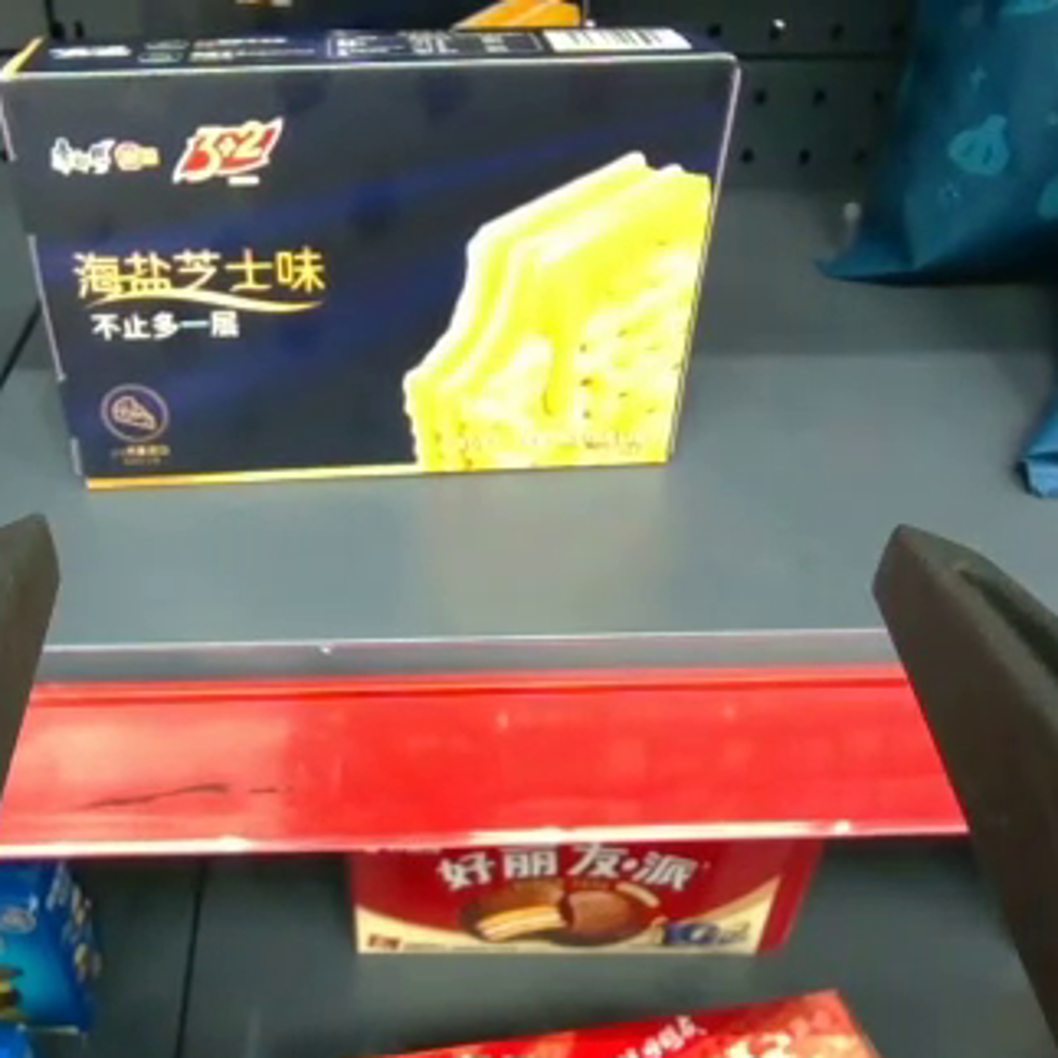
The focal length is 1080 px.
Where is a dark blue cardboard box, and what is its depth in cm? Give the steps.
Position in the image: (375, 266)
Endpoints: (33, 266), (707, 243)
Apparent span = √((707 - 33)² + (266 - 243)²) = 674 px
Actual span ≈ 17.6 cm
Distance = focal length · actual span / apparent span = 1080 · 17.6 / 674 = 28.2 cm
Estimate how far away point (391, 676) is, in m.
0.25
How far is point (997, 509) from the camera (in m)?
0.29
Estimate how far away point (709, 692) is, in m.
0.25
